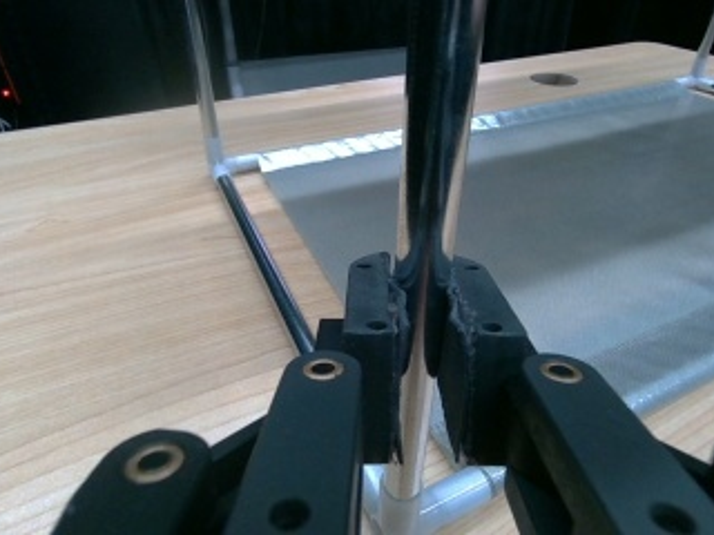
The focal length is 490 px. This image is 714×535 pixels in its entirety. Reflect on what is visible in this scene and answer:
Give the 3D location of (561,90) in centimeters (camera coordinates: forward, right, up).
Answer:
(48.0, 20.5, 17.8)

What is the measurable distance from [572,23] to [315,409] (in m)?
1.609

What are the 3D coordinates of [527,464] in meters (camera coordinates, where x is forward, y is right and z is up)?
(0.070, 0.025, -0.029)

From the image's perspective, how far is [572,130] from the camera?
0.390 m

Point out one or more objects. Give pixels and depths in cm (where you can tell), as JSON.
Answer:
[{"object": "upright corner post", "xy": [429, 168], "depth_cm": 7.6}, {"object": "grey mesh sheet", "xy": [610, 212]}]

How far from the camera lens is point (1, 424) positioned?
174 millimetres

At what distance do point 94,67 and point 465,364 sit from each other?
1686mm

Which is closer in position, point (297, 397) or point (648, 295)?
point (297, 397)

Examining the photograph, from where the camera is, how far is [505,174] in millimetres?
329

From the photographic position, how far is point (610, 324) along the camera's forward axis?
0.209m

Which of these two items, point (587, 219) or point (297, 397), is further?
point (587, 219)

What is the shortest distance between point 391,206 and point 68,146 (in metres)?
0.263

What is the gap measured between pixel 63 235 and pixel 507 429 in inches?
10.84

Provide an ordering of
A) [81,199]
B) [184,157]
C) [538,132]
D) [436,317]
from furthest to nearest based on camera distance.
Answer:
[538,132] > [184,157] > [81,199] > [436,317]

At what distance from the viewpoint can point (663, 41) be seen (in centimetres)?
129.6

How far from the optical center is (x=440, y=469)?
6.10 inches

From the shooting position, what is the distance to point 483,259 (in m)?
0.252

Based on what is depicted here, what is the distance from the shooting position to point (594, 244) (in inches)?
10.20
